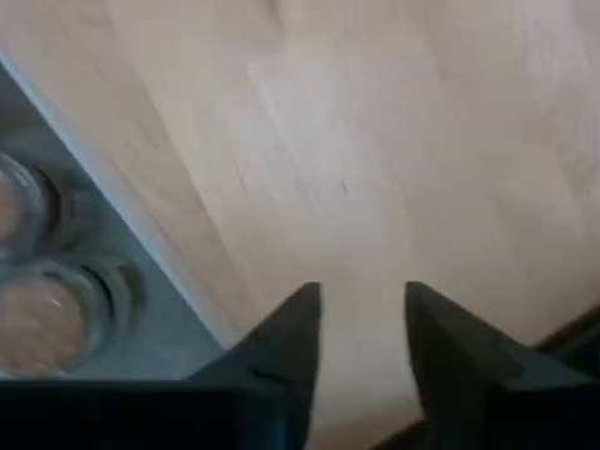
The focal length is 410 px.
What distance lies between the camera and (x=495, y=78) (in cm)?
22.3

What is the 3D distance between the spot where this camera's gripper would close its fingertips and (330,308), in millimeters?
99

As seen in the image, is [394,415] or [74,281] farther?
[394,415]

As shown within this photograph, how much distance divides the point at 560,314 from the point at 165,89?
24.6 cm

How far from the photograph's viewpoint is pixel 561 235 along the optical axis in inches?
8.89

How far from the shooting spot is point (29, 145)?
0.186m

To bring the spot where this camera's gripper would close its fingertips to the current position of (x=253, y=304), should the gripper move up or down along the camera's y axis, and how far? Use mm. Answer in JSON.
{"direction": "down", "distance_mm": 20}

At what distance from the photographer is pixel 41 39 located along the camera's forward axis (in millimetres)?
188

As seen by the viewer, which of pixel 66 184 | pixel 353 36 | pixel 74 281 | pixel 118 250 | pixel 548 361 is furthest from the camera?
pixel 353 36

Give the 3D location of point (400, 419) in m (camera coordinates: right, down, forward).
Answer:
(0.053, 0.102, 0.208)

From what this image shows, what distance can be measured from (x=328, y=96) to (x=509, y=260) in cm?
13.5

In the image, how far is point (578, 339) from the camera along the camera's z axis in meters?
0.210

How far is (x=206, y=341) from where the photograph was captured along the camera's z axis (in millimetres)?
194

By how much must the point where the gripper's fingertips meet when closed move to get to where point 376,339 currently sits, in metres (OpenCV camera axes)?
(0.023, 0.040, 0.099)

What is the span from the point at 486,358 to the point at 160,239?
16.2 centimetres

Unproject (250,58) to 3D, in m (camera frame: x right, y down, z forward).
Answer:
(-0.024, -0.083, 0.202)

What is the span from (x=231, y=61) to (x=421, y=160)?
0.110 meters

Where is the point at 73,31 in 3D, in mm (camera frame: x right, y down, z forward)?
(-104, -89, 190)

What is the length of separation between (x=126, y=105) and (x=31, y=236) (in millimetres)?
82

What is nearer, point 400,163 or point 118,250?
point 118,250

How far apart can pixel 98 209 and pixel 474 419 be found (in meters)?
0.178

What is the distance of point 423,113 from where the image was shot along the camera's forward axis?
8.47 inches

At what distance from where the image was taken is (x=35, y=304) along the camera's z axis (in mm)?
137

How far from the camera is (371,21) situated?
0.212 metres

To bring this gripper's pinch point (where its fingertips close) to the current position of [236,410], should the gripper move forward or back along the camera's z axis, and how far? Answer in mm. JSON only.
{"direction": "back", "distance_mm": 71}

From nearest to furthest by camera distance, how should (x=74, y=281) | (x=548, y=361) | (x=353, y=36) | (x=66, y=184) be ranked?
1. (x=548, y=361)
2. (x=74, y=281)
3. (x=66, y=184)
4. (x=353, y=36)

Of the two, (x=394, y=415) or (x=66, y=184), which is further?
(x=394, y=415)
